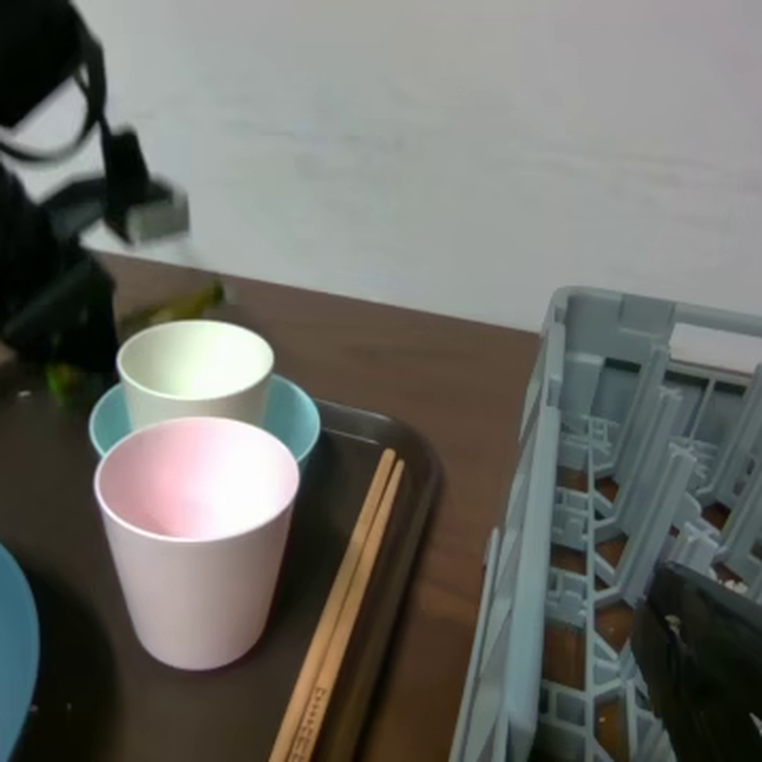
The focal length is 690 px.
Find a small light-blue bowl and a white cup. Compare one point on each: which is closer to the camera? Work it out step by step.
Small light-blue bowl: pixel (291, 409), depth: about 38.0 cm
White cup: pixel (197, 477), depth: about 29.3 cm
Compare the depths: 29.3 < 38.0
Closer to the camera: white cup
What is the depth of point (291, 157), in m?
0.607
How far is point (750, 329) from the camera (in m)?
0.392
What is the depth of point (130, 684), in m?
0.274
